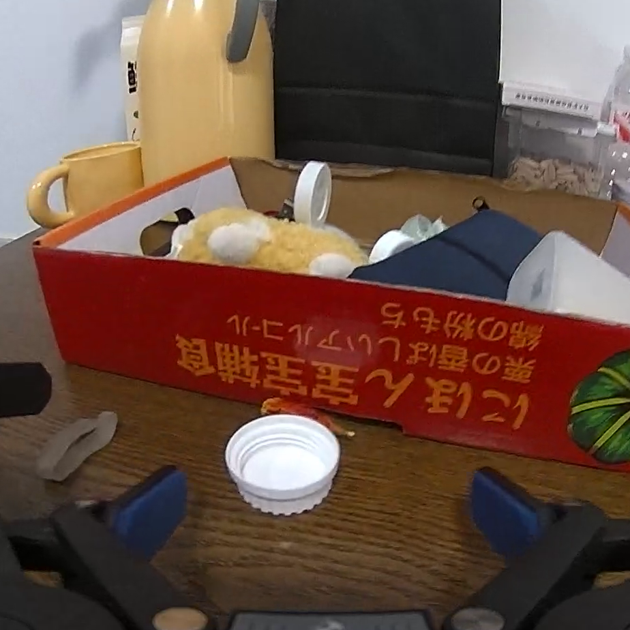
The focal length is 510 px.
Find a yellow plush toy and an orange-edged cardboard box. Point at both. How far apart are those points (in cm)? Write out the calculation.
Yellow plush toy: pixel (241, 237), depth ≈ 22.6 cm
Orange-edged cardboard box: pixel (464, 370), depth ≈ 18.4 cm
Offset across the image ≈ 10.8 cm
Depth offset = 22.6 - 18.4 = 4.2 cm
Straight-line distance = sqrt(offset across the image^2 + depth offset^2) = sqrt(10.8^2 + 4.2^2) = 11.6 cm
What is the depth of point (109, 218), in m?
0.27
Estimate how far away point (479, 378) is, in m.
0.18
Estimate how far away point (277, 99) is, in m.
0.52
